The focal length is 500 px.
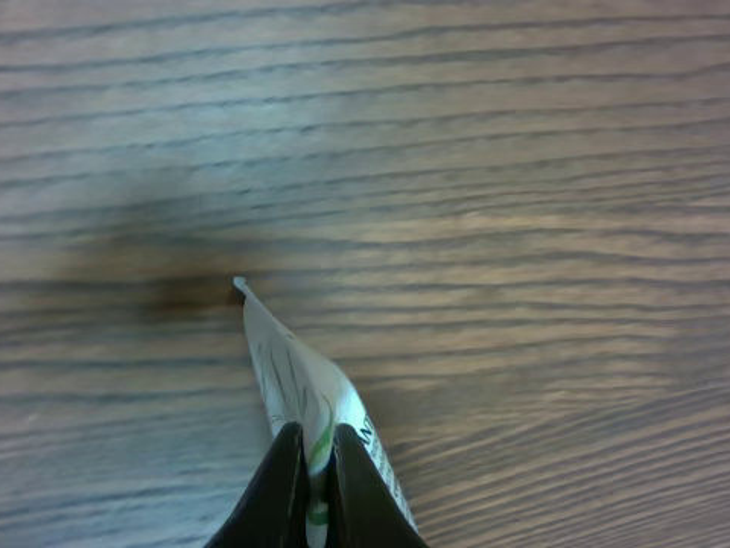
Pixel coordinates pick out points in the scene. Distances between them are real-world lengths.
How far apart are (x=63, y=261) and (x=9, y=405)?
4.2cm

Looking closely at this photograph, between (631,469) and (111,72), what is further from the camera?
(631,469)

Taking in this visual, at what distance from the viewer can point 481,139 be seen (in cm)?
16.4

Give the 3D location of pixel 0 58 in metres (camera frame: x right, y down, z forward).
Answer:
(-0.094, -0.056, 0.118)

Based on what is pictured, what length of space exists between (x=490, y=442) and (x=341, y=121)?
0.117 m

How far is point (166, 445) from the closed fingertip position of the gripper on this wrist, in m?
0.066

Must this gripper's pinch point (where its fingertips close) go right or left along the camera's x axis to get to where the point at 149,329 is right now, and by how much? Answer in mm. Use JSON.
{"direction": "left", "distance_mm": 51}

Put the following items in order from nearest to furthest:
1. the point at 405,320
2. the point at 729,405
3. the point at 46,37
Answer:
1. the point at 46,37
2. the point at 405,320
3. the point at 729,405

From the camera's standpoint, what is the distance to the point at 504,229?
0.169 meters

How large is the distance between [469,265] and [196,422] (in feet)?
0.322

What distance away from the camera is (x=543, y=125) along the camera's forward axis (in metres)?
0.171

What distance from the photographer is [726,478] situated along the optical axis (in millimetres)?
209

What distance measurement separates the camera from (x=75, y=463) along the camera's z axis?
13.0 centimetres

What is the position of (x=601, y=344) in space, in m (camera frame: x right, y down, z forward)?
(0.084, 0.025, 0.185)

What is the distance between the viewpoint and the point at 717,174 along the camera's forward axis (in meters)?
0.197

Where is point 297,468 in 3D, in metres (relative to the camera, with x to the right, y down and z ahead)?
(-0.011, 0.030, 0.076)

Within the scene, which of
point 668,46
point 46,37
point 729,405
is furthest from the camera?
point 729,405

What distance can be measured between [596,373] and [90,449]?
0.555 feet

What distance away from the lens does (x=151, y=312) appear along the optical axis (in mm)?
134

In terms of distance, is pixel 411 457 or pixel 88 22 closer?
pixel 88 22

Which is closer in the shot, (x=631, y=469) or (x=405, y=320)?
(x=405, y=320)

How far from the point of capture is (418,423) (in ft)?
0.537

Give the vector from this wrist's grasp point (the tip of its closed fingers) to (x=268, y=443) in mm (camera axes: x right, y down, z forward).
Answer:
(-20, 17, 53)

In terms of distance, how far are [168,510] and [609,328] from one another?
6.30 inches

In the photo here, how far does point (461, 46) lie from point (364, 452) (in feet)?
0.434

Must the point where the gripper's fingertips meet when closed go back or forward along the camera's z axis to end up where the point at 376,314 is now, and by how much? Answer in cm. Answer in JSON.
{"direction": "forward", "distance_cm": 6.2}

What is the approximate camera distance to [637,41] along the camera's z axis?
0.181 m
